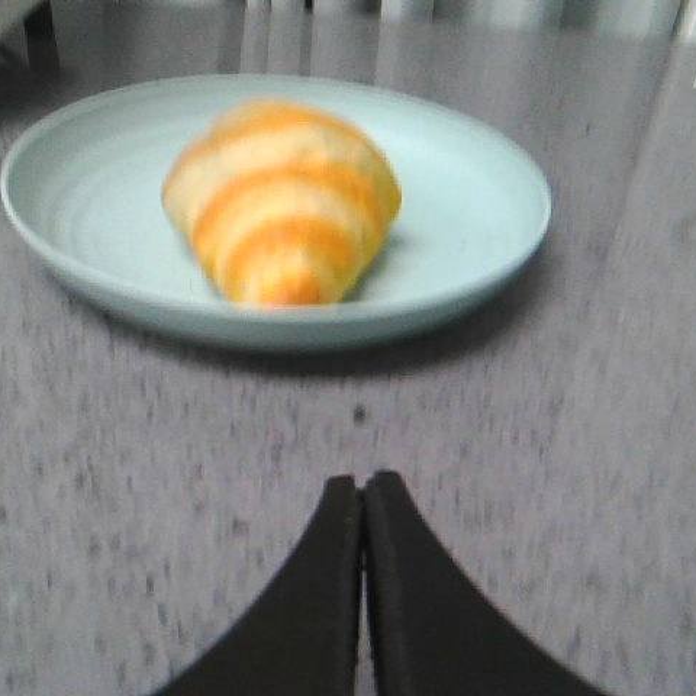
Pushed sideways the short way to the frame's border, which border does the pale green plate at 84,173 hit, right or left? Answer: Left.
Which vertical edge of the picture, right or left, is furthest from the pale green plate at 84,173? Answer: Right.
